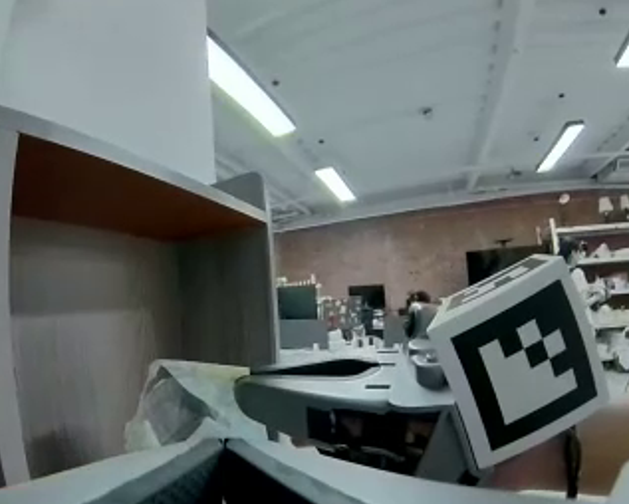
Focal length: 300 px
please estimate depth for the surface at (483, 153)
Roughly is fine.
Estimated at 354 cm.

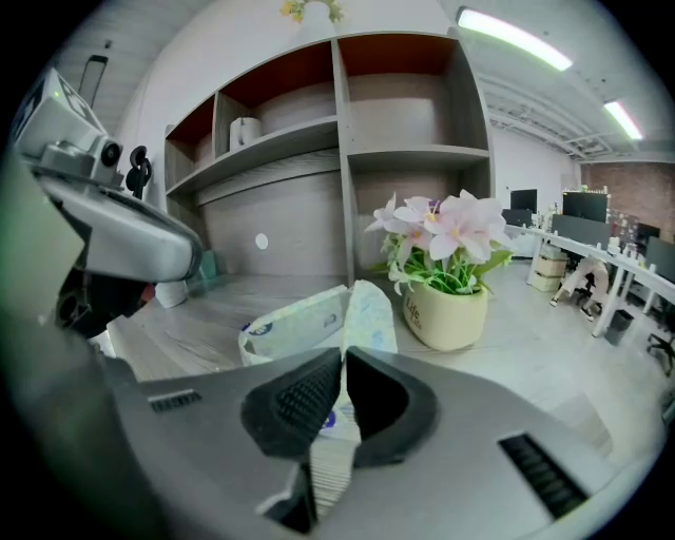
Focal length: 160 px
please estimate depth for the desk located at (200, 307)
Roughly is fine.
Estimated at 31 cm.

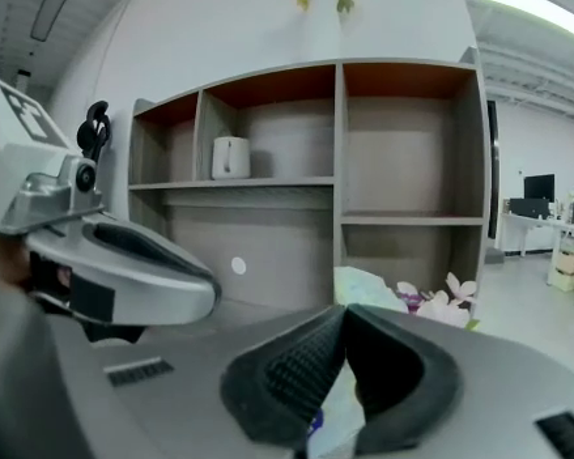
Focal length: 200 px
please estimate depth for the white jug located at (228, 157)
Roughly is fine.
Estimated at 41 cm.

